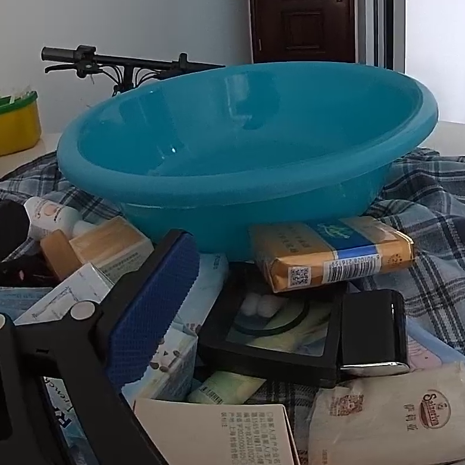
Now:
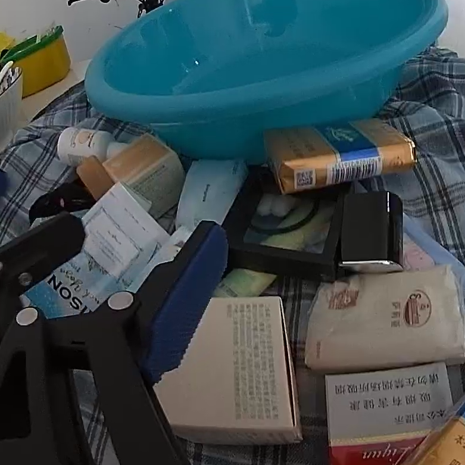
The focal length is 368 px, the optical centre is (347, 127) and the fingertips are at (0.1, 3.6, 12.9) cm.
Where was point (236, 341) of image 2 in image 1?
[235, 455]
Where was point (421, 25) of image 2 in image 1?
[409, 122]
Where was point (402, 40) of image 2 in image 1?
[390, 137]
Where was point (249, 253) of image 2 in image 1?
[234, 354]
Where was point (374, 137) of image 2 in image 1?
[370, 235]
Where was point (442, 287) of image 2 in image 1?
[457, 385]
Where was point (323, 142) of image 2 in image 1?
[317, 238]
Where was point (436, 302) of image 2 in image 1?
[454, 400]
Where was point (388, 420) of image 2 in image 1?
out of view
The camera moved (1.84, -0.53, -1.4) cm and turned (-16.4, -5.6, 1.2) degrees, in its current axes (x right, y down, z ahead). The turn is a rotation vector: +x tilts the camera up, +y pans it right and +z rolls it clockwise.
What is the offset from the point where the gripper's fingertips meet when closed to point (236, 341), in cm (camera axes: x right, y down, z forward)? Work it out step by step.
Match in image 1: (235, 455)
Lens distortion: too large to triangulate
Estimated depth ≈ 11.9 cm
Right of the camera ≈ -4.3 cm
Down from the camera ≈ 8.2 cm
Offset = (right, down, depth) - fingertips = (-4.3, 8.2, 11.9) - (0.1, 3.6, 12.9) = (-4.4, 4.6, -1.0) cm
Would closing now pinch that exact spot? no
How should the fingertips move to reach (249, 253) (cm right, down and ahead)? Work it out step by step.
Match in image 1: (234, 354)
Lens distortion: too large to triangulate
Estimated depth ≈ 18.4 cm
Right of the camera ≈ -5.2 cm
Down from the camera ≈ 6.7 cm
Offset = (right, down, depth) - fingertips = (-5.2, 6.7, 18.4) - (0.1, 3.6, 12.9) = (-5.3, 3.1, 5.5) cm
Would closing now pinch that exact spot? no
